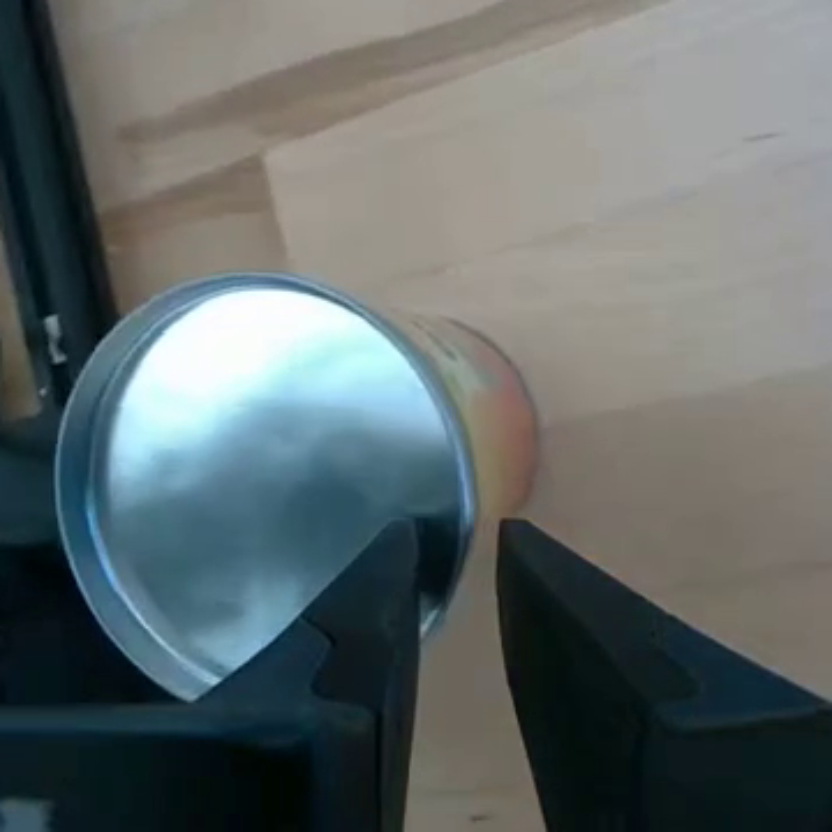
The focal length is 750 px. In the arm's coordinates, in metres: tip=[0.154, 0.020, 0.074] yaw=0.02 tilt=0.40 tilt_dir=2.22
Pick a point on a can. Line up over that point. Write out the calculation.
Can: pixel (260, 472)
Going straight down, the gripper lands at: (452, 546)
Error right in the picture ≈ -0.033 m
Error up in the picture ≈ 0.011 m
Picture right, in the arm's axes = (cos(yaw), sin(yaw)) = (cos(0.02), sin(0.02)) = (1.000, 0.020)
Picture up, in the arm's axes = (-sin(yaw), cos(yaw)) = (-0.020, 1.000)
Move = error right · picture right + error up · picture up = -0.033 · (1.000, 0.020) + 0.011 · (-0.020, 1.000) = (-0.033, 0.010) m
Target = tip + move = (0.154, 0.020) + (-0.033, 0.010) = (0.121, 0.030) m
Distance to move = √((-0.033)² + 0.010²) = 0.034 m
Lined up to begin with (within 0.02 m)? 0.034 ≥ 0.02, so no
